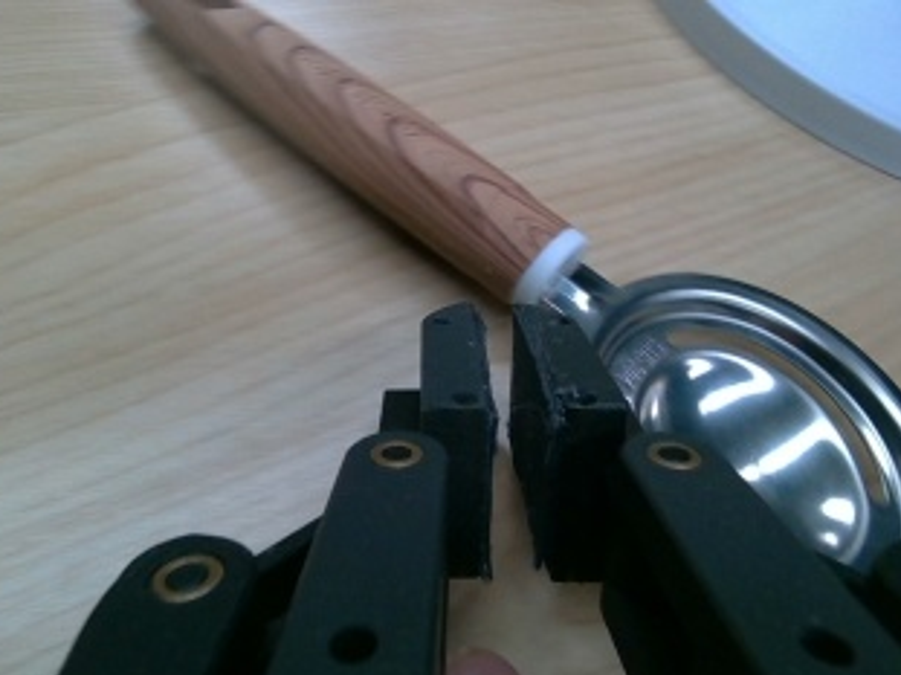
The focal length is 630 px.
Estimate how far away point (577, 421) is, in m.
0.075
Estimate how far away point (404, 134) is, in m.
0.122
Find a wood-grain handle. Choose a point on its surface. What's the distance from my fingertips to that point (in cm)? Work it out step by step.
Where the fingertips would meet: pixel (487, 358), depth ≈ 11.2 cm
Wood-grain handle: pixel (366, 137), depth ≈ 12.2 cm
Ahead = object depth - fingertip depth = 12.2 - 11.2 = 1.0 cm
Right of the fingertips ≈ -2.3 cm
Down from the fingertips ≈ -4.3 cm
Distance = √(ahead² + right² + down²) = √(1.0² + (-2.3)² + (-4.3)²) = 5.0 cm
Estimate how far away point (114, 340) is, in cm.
11.0
